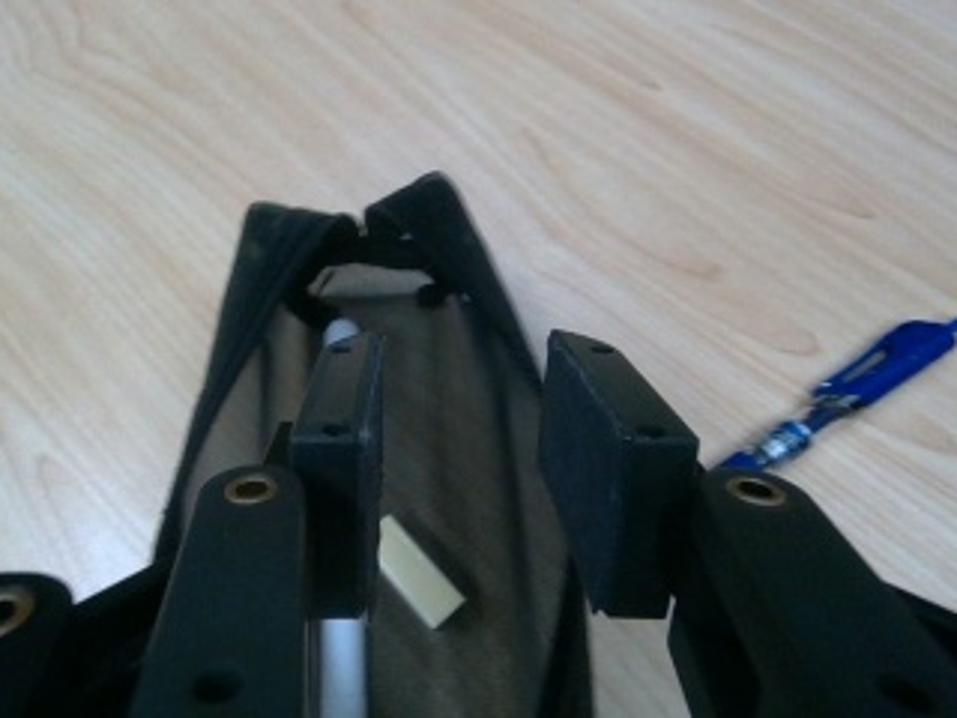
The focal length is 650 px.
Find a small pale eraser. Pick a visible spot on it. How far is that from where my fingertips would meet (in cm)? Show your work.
Where the fingertips would meet: pixel (451, 396), depth: about 11.2 cm
Small pale eraser: pixel (420, 578), depth: about 20.0 cm
Ahead = object depth - fingertip depth = 20.0 - 11.2 = 8.8 cm
Right of the fingertips: about -0.3 cm
Down from the fingertips: about 6.1 cm
Straight-line distance = sqrt(ahead^2 + right^2 + down^2) = sqrt(8.8^2 + (-0.3)^2 + 6.1^2) = 10.7 cm
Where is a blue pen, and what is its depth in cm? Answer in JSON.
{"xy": [850, 393], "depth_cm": 20.9}
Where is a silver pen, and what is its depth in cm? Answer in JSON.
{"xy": [339, 659], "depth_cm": 18.8}
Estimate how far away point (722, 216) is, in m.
0.250
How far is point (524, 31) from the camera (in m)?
0.298
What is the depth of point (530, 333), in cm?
23.4
